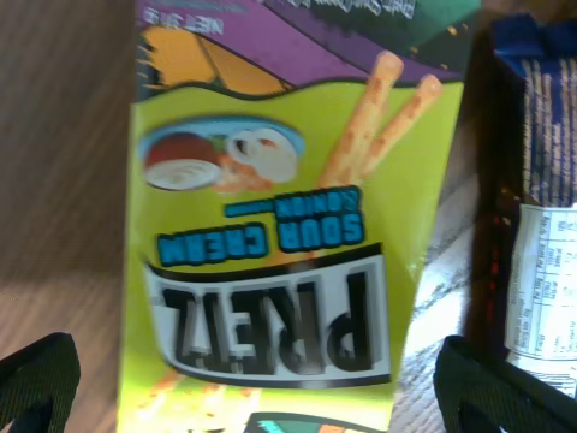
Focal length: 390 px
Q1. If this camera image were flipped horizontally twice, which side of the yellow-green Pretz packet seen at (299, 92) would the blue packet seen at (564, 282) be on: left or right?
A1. right

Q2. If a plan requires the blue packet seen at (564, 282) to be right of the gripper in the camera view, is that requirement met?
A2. yes

